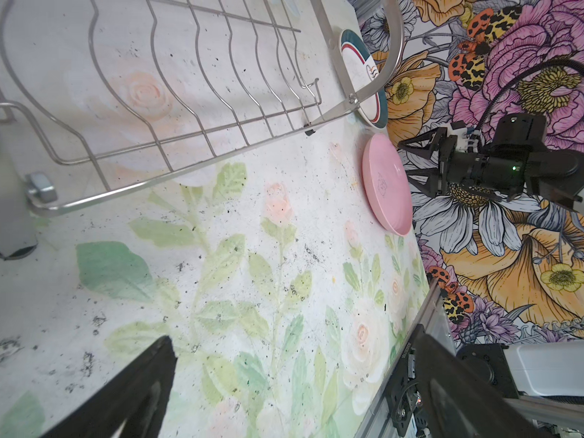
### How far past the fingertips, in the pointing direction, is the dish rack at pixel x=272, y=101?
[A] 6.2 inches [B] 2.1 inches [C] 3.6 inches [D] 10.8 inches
D

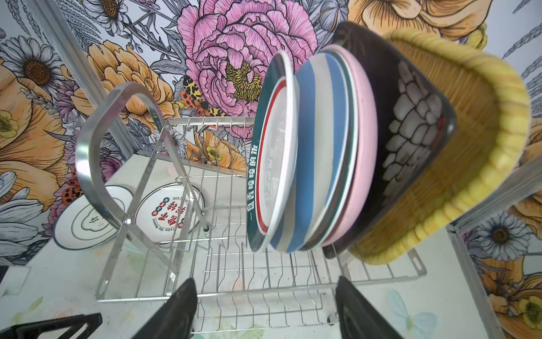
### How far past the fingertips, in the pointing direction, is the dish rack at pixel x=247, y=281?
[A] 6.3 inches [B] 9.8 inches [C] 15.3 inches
B

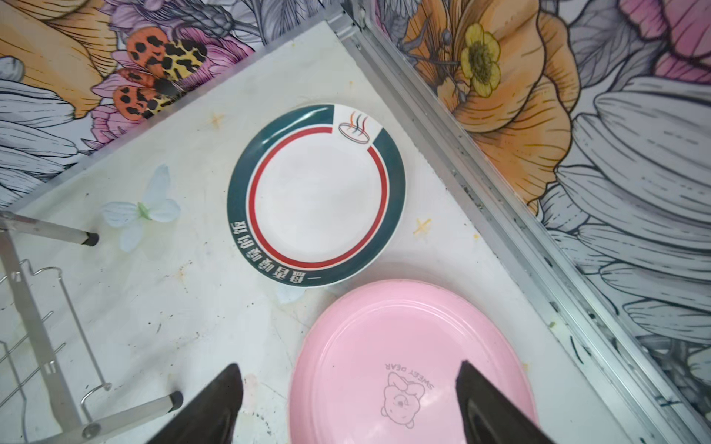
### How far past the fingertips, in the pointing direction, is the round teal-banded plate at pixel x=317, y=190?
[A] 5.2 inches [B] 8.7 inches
B

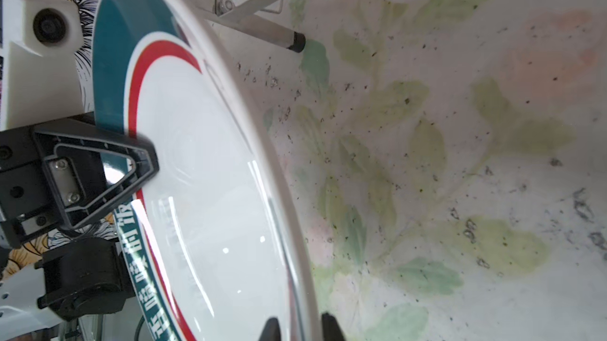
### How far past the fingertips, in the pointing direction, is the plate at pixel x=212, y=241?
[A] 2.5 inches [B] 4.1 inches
A

